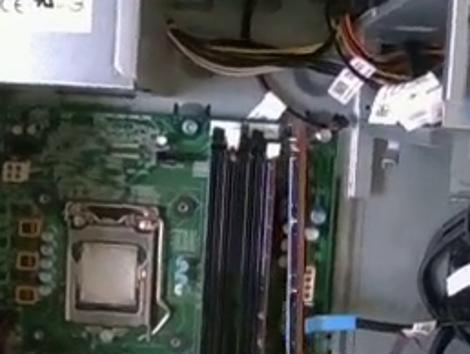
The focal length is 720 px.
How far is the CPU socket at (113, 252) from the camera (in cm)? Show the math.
Actual span ≈ 6.5 cm
Edge pixels: (113, 205), (113, 325)
Span in pixels = 325 - 205 = 120 px
Distance = focal length × actual span / span in pixels = 720 × 6.5 / 120 = 39.0 cm
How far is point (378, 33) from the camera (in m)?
0.347
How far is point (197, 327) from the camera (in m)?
0.399
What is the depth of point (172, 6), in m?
0.393
